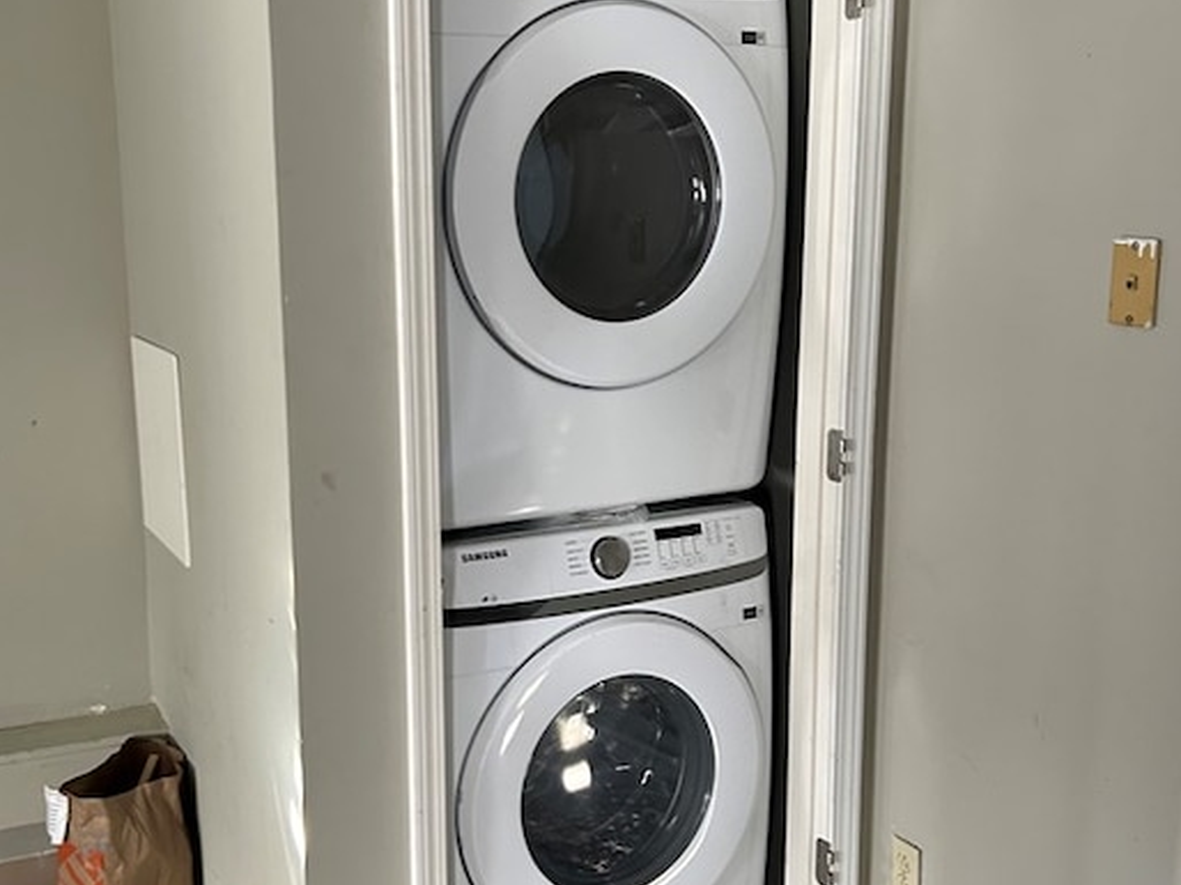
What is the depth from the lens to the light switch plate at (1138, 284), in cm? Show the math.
Edges: (1137, 237), (1131, 329)
Real span parallel to the image plane ≈ 11.2 cm
Apparent span = √((1137 - 1131)² + (329 - 237)²) = 92 px
Focal length ≈ 1520 px
Distance = focal length × real span / apparent span = 1520 × 11.2 / 92 = 185.0 cm
